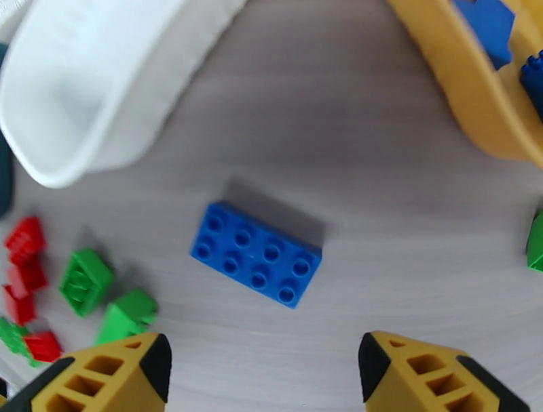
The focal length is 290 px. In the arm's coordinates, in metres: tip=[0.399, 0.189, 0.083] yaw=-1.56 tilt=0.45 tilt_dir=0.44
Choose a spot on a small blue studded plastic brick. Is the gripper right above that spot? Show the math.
Small blue studded plastic brick: at (274, 263)
Spot straight below the gripper: (294, 299)
Gap right in the image ≈ -0.010 m
Gap up in the image ≈ 0.019 m
Image right, in the arm's axes = (cos(yaw), sin(yaw)) = (cos(-1.56), sin(-1.56)) = (0.011, -1.000)
Image up, in the arm's axes = (-sin(yaw), cos(yaw)) = (1.000, 0.011)
Move = gap right · image right + gap up · image up = -0.010 · (0.011, -1.000) + 0.019 · (1.000, 0.011) = (0.019, 0.010) m
Goal = tip + move = (0.399, 0.189) + (0.019, 0.010) = (0.418, 0.199) m
Length of the move = √(0.019² + 0.010²) = 0.021 m
Lined up (within 0.02 m)? 0.021 ≥ 0.02, so no
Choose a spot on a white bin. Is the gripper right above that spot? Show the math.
White bin: at (97, 72)
Spot straight below the gripper: (294, 299)
Gap right in the image ≈ -0.147 m
Gap up in the image ≈ 0.149 m
Image right, in the arm's axes = (cos(yaw), sin(yaw)) = (cos(-1.56), sin(-1.56)) = (0.011, -1.000)
Image up, in the arm's axes = (-sin(yaw), cos(yaw)) = (1.000, 0.011)
Move = gap right · image right + gap up · image up = -0.147 · (0.011, -1.000) + 0.149 · (1.000, 0.011) = (0.147, 0.149) m
Goal = tip + move = (0.399, 0.189) + (0.147, 0.149) = (0.546, 0.338) m
Length of the move = √(0.147² + 0.149²) = 0.209 m
Lined up (within 0.02 m)? 0.209 ≥ 0.02, so no
